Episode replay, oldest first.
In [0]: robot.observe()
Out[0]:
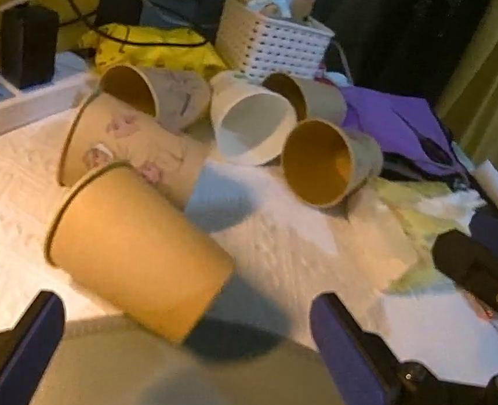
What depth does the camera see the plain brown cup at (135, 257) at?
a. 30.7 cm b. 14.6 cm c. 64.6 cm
b.
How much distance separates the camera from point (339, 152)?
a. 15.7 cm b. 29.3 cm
b.
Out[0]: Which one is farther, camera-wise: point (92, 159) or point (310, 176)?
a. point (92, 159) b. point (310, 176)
b.
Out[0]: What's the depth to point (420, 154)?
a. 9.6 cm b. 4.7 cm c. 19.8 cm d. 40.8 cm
d.
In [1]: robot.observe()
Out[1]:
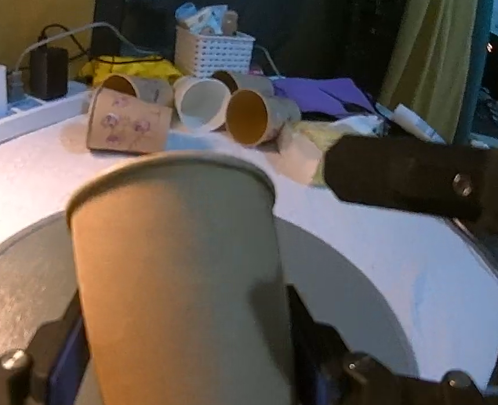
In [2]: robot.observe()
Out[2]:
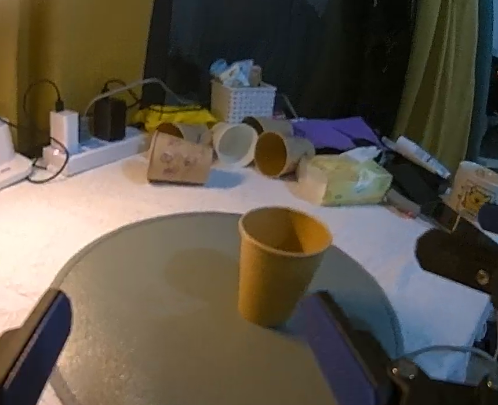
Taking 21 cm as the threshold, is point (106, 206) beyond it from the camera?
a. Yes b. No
a.
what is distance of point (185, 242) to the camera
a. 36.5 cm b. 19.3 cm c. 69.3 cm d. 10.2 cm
a.
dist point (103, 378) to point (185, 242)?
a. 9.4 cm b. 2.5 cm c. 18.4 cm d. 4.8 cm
c.
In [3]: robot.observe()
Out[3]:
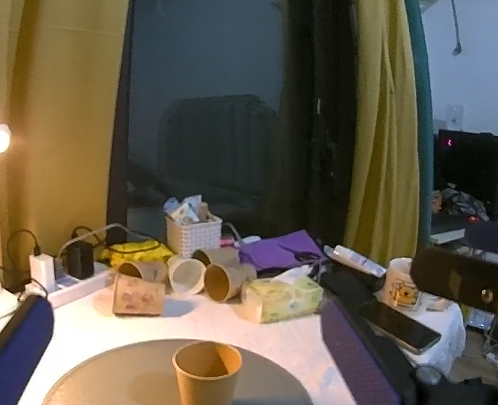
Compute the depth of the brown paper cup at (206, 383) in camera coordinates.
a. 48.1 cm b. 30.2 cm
b.
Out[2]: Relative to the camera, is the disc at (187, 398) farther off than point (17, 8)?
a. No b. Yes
a.
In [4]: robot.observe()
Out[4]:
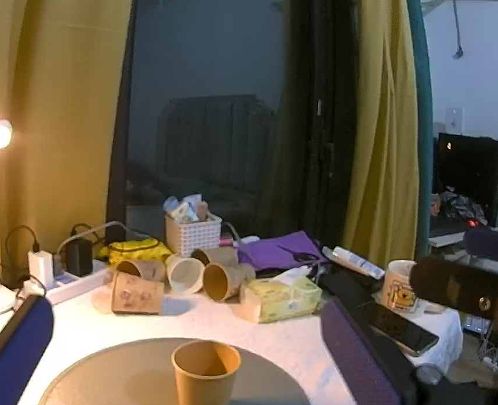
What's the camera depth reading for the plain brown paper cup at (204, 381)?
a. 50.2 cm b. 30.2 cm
b.
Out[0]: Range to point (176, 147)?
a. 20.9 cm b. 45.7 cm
a.
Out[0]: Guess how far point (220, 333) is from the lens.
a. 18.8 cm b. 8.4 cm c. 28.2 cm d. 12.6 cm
a.
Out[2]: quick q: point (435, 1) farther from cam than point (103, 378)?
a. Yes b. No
a.
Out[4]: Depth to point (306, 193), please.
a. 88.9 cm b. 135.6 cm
b.
